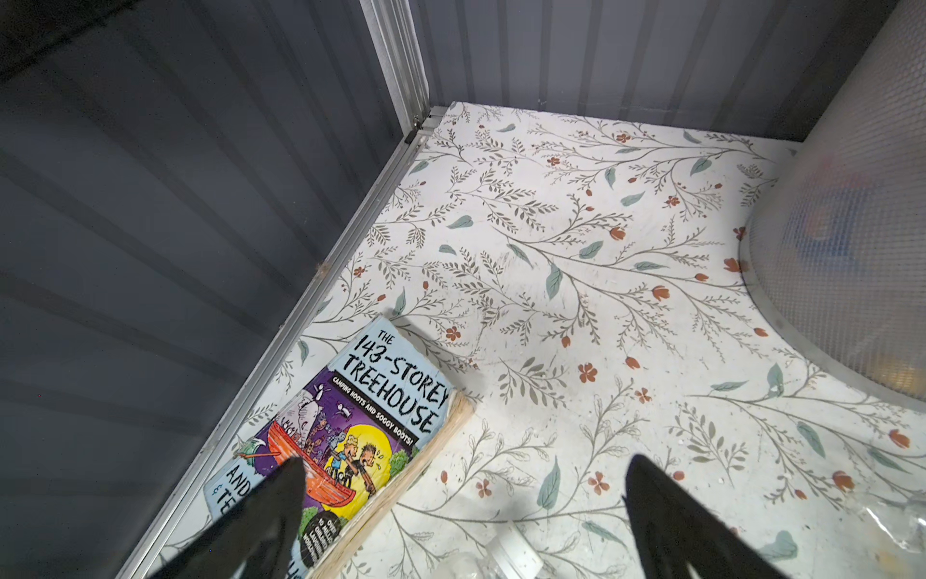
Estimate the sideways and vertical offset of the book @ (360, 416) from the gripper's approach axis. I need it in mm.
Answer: 83 millimetres to the left, 123 millimetres down
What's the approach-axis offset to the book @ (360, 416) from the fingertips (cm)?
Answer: approximately 13.8 centimetres
